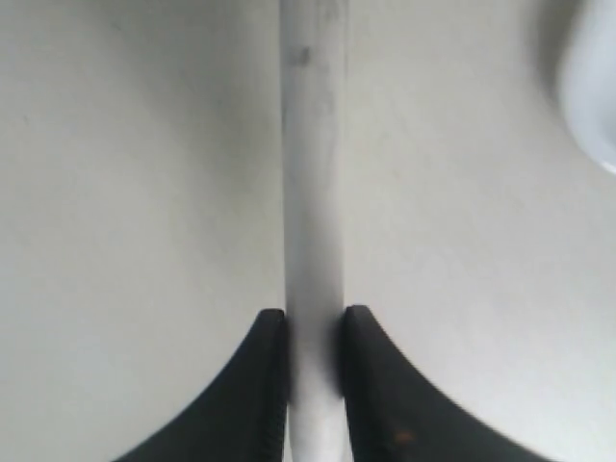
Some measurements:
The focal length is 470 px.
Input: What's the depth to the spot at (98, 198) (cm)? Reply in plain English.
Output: Measured from the camera, the spot at (98, 198) is 16.1 cm away.
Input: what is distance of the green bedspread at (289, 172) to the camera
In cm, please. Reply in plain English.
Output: No green bedspread in view, so I can't say.
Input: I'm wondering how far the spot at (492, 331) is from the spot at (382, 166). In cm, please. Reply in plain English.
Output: distance from the spot at (382, 166) to the spot at (492, 331) is roughly 7.3 cm
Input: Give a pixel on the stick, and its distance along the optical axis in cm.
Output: (312, 172), 10.0 cm
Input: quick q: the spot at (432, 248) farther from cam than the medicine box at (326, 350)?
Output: The camera can't see the medicine box from here.
